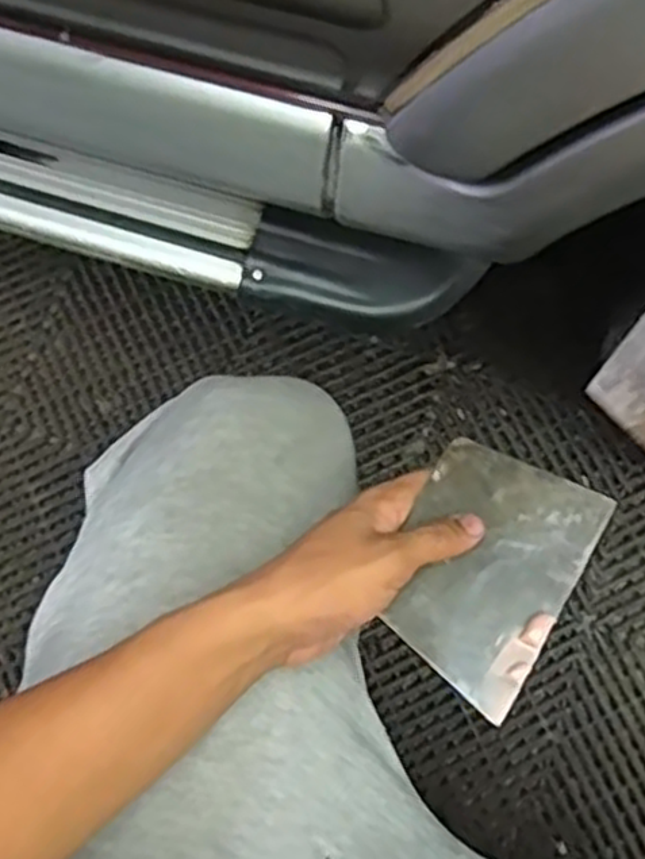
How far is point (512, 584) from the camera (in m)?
0.51
